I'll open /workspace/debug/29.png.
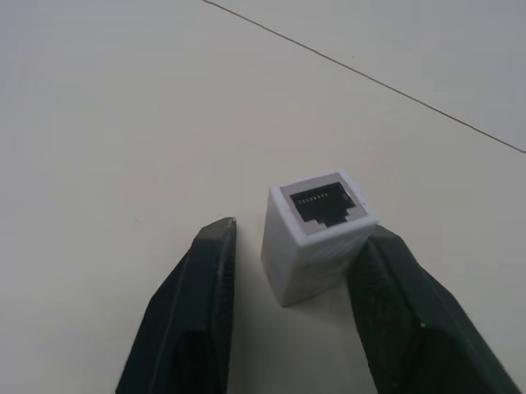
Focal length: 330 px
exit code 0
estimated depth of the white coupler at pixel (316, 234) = 7.0 cm
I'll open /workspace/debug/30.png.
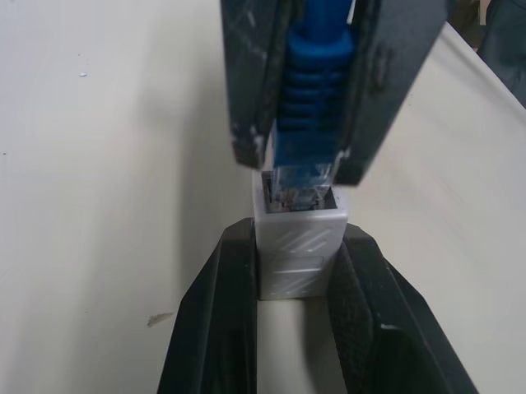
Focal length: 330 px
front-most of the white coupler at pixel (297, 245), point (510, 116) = the white coupler at pixel (297, 245)
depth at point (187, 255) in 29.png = 7.6 cm
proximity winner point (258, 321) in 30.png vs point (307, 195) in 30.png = point (307, 195) in 30.png
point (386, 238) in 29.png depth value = 8.3 cm
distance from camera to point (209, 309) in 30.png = 6.1 cm
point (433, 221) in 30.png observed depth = 11.7 cm
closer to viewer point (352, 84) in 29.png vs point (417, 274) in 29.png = point (417, 274) in 29.png
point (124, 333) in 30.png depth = 8.7 cm
